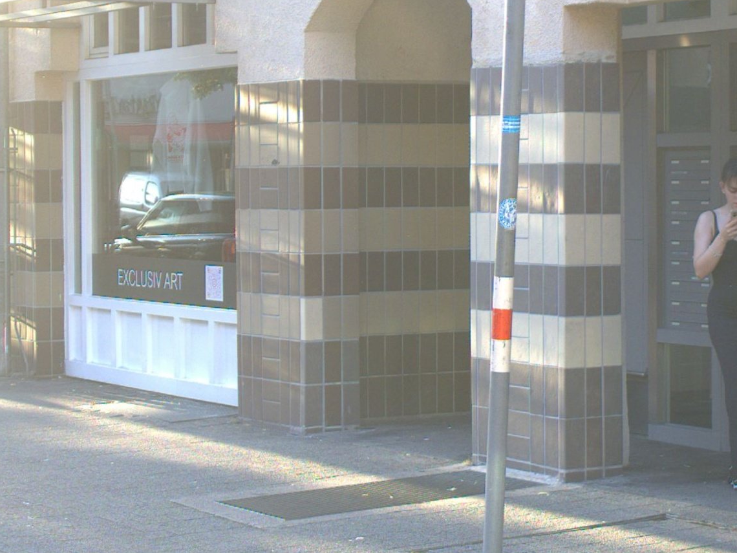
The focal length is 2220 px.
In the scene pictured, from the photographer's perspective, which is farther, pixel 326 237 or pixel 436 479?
pixel 326 237

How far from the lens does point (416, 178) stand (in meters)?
13.4

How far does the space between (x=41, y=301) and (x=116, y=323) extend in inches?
32.3

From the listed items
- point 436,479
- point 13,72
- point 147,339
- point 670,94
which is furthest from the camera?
point 13,72

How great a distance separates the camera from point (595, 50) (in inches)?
419

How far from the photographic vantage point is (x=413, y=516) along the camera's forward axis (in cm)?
1028

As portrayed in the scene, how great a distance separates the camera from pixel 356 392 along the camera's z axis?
12892 millimetres

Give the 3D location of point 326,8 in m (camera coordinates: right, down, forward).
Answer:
(-0.24, -1.52, 12.64)

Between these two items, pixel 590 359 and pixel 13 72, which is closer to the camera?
pixel 590 359

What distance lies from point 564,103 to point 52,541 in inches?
127

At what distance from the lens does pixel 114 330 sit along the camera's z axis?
16.0 metres

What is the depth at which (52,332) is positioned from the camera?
16198mm

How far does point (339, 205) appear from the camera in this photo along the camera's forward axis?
1279 cm

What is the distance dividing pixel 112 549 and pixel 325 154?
369cm

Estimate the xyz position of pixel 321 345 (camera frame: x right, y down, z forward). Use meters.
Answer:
(-0.27, 0.39, 12.76)

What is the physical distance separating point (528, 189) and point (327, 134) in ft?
6.82

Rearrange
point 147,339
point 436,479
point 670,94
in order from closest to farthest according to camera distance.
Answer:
point 436,479 → point 670,94 → point 147,339

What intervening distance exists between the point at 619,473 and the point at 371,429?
2.46m

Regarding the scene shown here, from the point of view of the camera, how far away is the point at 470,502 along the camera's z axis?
35.0 feet

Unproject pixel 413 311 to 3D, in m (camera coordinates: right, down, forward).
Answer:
(0.27, 0.21, 13.39)

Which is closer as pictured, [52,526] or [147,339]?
[52,526]

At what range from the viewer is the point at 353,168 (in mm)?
12838

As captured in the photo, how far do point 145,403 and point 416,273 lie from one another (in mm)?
2658
